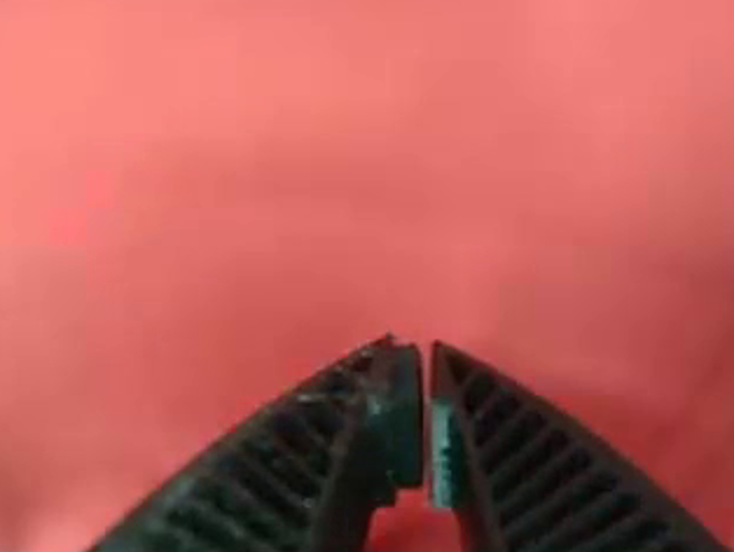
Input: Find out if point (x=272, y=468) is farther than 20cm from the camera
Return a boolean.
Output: false
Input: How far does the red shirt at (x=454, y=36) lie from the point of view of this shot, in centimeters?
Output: about 12.9cm
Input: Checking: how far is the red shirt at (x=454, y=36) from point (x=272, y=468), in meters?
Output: about 0.056m
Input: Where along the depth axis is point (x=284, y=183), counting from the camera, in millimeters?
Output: about 142mm
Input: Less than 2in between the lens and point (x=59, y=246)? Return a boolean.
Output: false
